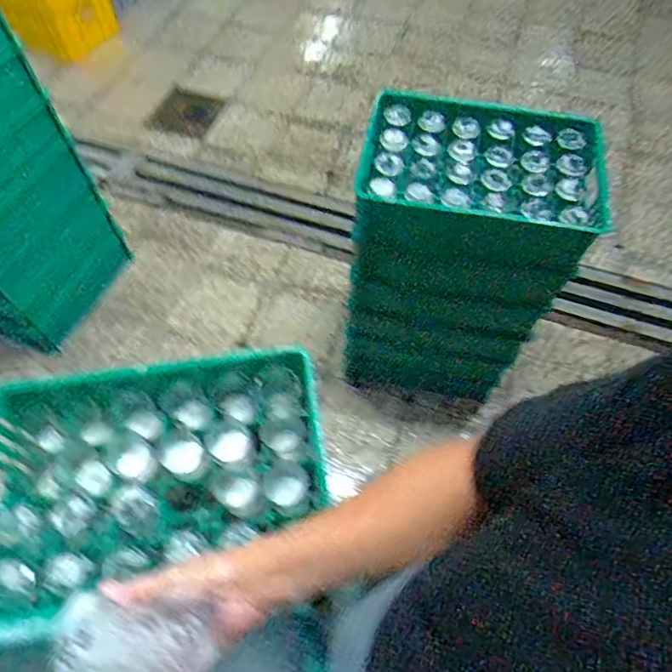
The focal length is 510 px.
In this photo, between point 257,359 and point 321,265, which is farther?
point 321,265

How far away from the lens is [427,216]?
3.189 feet

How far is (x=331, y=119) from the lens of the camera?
2.262 m

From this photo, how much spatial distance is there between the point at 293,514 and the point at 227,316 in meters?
1.103

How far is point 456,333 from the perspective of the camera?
56.54 inches

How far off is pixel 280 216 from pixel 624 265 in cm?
143.3

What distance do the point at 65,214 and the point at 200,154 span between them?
81.7cm

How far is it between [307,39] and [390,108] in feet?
5.997

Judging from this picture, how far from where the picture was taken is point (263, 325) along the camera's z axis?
5.681 feet

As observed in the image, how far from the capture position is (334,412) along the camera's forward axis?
1565 millimetres

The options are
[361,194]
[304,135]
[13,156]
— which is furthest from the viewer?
[304,135]

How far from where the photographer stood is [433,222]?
98.0 centimetres

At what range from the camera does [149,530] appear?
2.264 feet

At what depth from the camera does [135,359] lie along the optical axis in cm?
170.2

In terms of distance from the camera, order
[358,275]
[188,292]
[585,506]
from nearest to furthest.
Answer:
1. [585,506]
2. [358,275]
3. [188,292]

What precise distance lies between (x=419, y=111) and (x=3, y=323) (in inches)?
54.73

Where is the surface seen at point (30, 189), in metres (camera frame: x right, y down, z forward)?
(-0.883, -0.424, 1.480)

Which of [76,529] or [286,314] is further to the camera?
[286,314]

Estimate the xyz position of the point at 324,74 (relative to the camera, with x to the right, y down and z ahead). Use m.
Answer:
(-0.056, -1.275, 2.498)

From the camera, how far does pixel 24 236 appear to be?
1536mm

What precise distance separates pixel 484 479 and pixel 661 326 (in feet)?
6.393

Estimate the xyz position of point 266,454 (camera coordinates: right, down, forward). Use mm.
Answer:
(-103, 176, 761)

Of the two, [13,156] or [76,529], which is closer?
[76,529]
